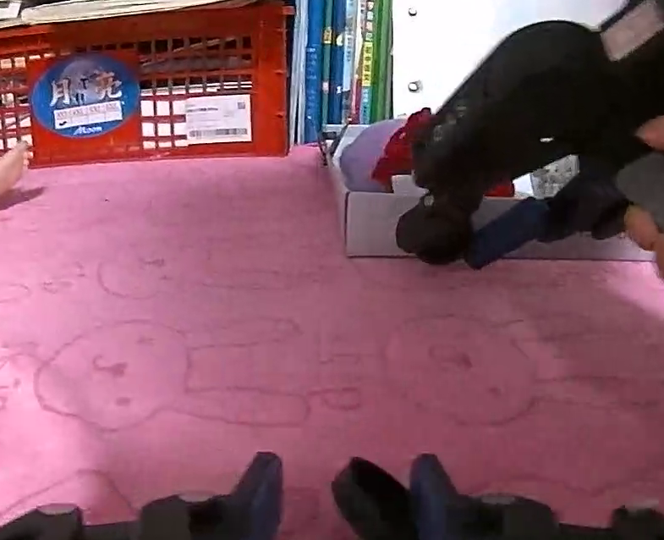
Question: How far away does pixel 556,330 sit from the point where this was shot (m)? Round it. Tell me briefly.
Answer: The scene depth at pixel 556,330 is 0.27 m.

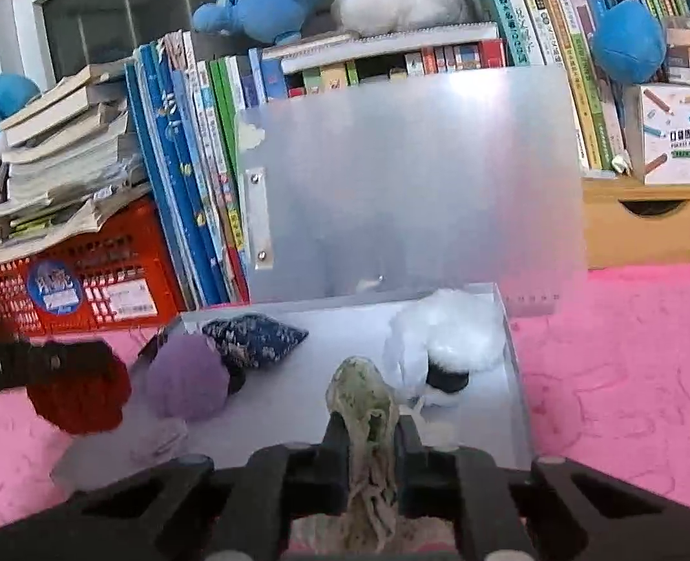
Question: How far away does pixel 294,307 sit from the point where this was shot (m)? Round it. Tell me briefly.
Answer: The scene depth at pixel 294,307 is 0.42 m.

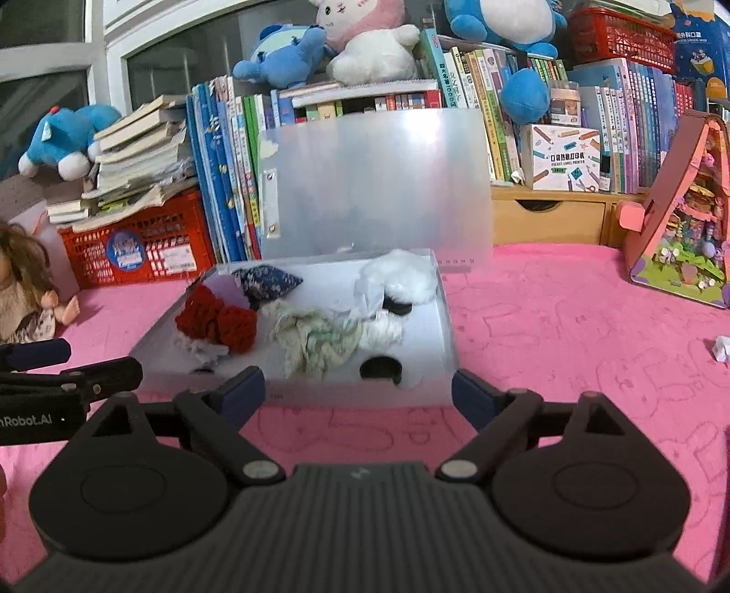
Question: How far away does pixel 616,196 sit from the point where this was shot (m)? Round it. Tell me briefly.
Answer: The scene depth at pixel 616,196 is 0.39 m.

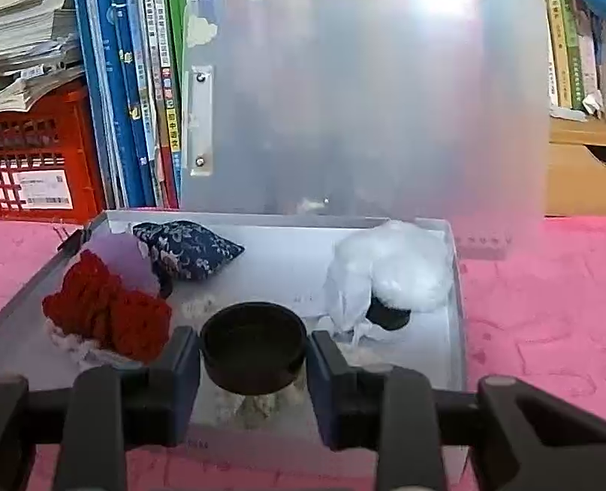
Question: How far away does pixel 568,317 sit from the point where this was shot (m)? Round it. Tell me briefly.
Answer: The scene depth at pixel 568,317 is 0.37 m.

